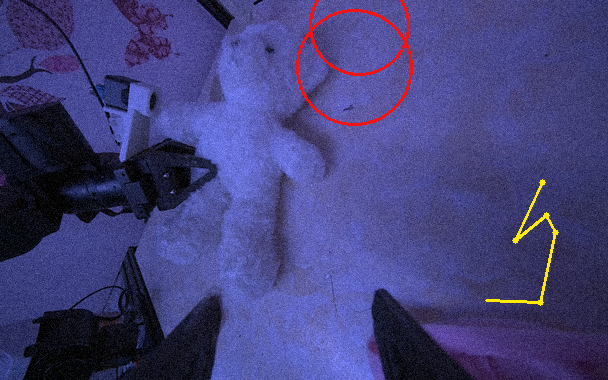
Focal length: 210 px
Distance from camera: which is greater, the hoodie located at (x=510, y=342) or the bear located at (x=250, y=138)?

the bear

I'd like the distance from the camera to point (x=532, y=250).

13.2 cm

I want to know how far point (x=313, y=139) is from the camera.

27.9 cm

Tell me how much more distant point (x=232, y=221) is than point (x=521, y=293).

11.5 cm

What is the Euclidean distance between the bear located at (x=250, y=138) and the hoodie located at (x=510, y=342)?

26.0 cm

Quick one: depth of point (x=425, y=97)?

20.3 cm

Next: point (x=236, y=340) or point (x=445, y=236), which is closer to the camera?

point (x=445, y=236)

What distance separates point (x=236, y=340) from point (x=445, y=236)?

25.7 cm

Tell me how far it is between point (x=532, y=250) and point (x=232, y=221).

24.6 cm

